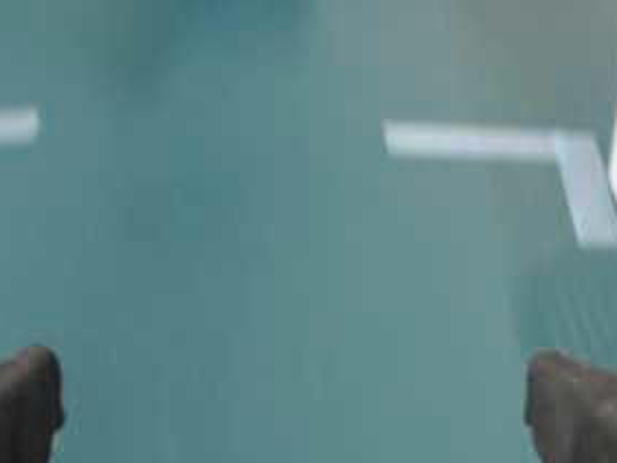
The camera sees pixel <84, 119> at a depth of 58.1 cm.
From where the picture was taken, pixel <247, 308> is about 49.8 cm away.
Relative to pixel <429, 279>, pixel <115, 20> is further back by 12.6 cm.
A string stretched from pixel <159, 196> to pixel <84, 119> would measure 5.9 cm.
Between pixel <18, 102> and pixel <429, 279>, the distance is 19.1 cm.
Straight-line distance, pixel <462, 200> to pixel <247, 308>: 10.6 cm.
